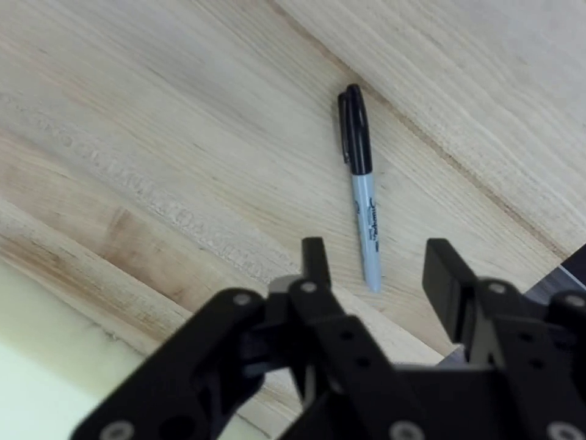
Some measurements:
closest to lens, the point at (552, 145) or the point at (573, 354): point at (573, 354)
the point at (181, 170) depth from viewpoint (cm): 28.2
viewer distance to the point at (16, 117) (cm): 27.2
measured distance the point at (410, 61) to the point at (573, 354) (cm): 18.2
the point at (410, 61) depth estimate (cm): 24.9
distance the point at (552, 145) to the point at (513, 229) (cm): 5.7
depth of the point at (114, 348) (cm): 32.7
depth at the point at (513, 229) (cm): 29.0
